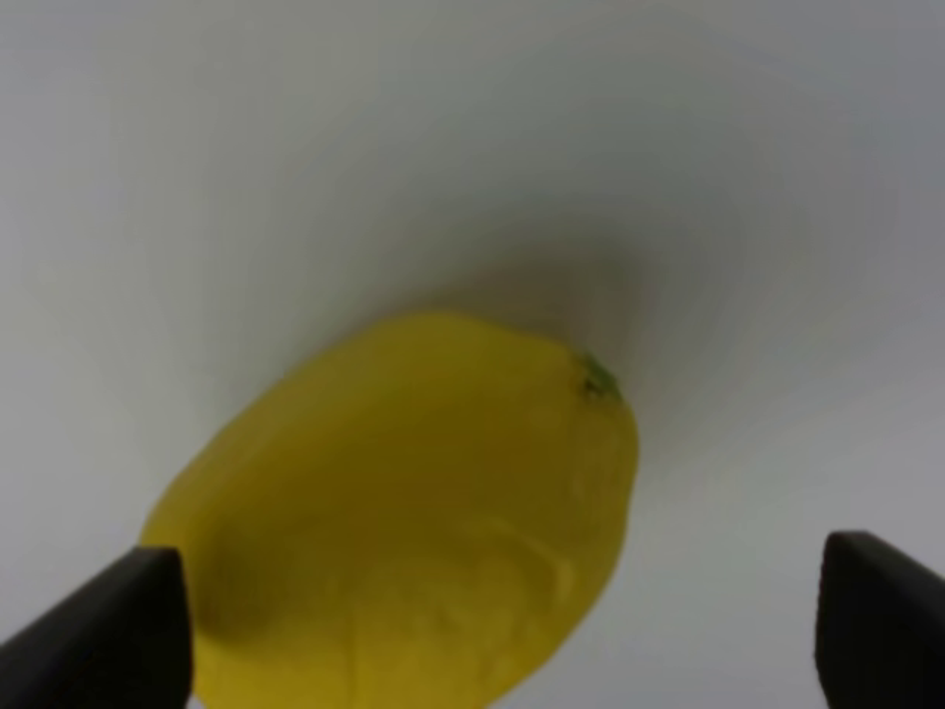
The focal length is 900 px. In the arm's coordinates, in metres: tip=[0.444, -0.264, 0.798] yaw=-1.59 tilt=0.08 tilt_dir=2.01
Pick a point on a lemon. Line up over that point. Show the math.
Lemon: pixel (399, 531)
Spot straight below the gripper: (494, 574)
Gap right in the image ≈ -0.013 m
Gap up in the image ≈ 0.006 m
Image right, in the arm's axes = (cos(yaw), sin(yaw)) = (cos(-1.59), sin(-1.59)) = (-0.019, -1.000)
Image up, in the arm's axes = (-sin(yaw), cos(yaw)) = (1.000, -0.019)
Move = gap right × image right + gap up × image up = -0.013 × (-0.019, -1.000) + 0.006 × (1.000, -0.019) = (0.006, 0.013) m
Goal = tip + move = (0.444, -0.264) + (0.006, 0.013) = (0.450, -0.251) m
Length of the move = √(0.006² + 0.013²) = 0.014 m
Lined up already (within 0.02 m)? 0.014 < 0.02, so yes
